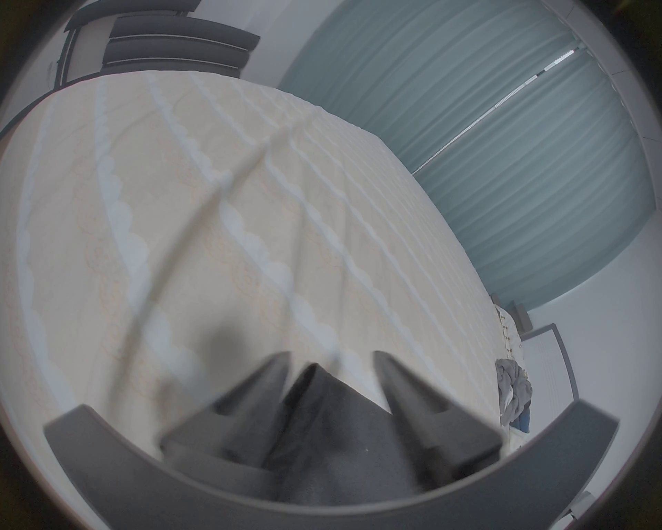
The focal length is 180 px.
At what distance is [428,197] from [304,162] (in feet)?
3.243

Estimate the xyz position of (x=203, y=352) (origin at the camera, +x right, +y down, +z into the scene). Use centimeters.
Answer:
(-6.5, 4.5, 7.5)

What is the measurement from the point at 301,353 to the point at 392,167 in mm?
766

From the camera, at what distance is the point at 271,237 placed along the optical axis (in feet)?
0.443

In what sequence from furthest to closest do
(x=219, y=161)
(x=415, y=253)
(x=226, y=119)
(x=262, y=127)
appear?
(x=415, y=253) → (x=262, y=127) → (x=226, y=119) → (x=219, y=161)

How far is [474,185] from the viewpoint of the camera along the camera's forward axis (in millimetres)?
1038

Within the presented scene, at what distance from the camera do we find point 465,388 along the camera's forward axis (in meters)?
0.225

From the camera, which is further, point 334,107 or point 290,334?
point 334,107

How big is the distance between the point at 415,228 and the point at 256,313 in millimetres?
409

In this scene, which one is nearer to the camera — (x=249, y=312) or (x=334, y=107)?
(x=249, y=312)

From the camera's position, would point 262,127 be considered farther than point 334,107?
No

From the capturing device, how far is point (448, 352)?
0.780ft

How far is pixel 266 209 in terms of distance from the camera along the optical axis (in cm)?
14.5

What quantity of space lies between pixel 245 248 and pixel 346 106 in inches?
69.60

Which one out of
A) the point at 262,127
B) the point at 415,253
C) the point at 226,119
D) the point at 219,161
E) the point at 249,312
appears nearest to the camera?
the point at 249,312

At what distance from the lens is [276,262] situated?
128 millimetres

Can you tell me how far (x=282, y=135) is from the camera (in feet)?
0.737

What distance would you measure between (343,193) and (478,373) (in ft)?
1.540

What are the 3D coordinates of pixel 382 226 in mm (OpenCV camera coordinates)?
(84, -62, 278)

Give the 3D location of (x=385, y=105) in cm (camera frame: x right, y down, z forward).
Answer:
(44.2, -124.8, 107.3)

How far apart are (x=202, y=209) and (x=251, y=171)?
73 millimetres

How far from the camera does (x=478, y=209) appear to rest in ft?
3.582

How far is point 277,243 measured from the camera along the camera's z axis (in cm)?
13.7
